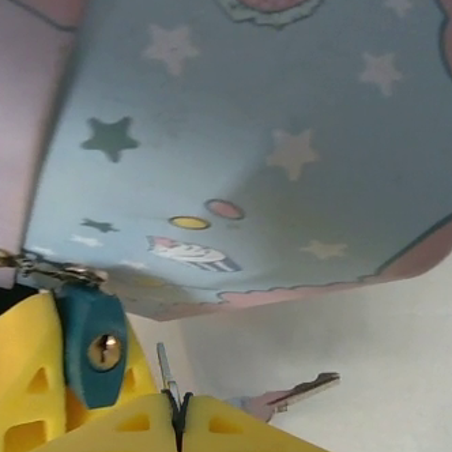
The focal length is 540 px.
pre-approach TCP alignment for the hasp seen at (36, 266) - 4 cm to the left, then 1 cm up.
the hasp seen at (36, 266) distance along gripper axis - 4 cm.
